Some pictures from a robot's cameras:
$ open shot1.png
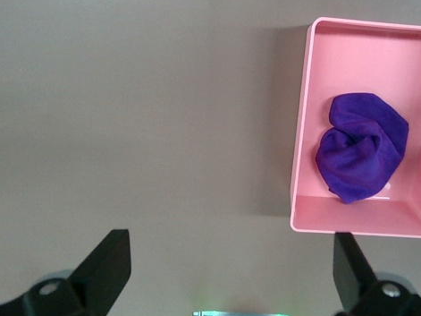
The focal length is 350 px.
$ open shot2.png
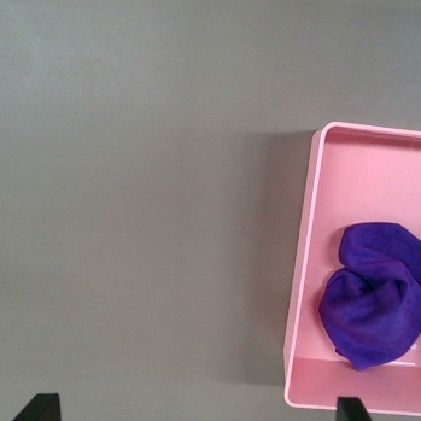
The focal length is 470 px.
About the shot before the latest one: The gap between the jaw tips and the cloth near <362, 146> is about 0.428 meters.
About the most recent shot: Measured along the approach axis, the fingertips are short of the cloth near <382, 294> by 0.387 meters.
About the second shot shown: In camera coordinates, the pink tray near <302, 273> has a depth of 0.497 meters.
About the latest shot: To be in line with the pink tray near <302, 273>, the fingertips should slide 0.086 meters right.
